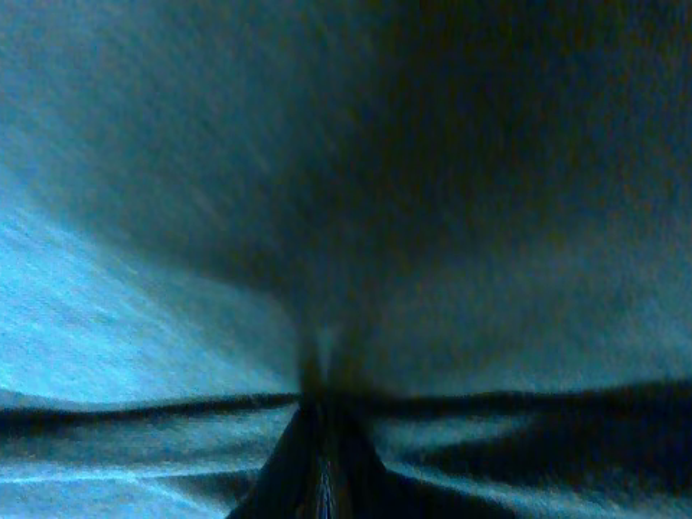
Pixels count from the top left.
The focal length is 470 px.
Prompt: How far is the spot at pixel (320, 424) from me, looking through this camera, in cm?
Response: Around 8.1 centimeters.

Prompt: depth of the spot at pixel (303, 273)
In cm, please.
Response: Around 8.7 centimeters.

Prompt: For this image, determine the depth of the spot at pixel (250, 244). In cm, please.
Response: 8.3 centimeters.

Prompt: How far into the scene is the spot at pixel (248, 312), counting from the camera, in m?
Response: It's about 0.094 meters away.

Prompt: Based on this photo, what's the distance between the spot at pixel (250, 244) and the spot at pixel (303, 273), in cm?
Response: Around 1.1 centimeters, point to point.

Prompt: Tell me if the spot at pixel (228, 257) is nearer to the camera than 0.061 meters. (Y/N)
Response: N

